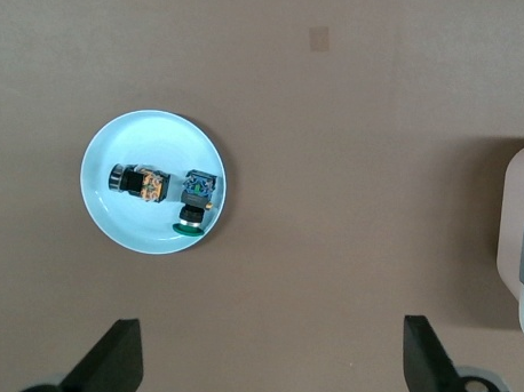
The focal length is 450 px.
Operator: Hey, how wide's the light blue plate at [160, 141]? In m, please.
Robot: 0.185 meters
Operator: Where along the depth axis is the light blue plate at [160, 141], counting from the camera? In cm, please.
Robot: 56.7 centimeters
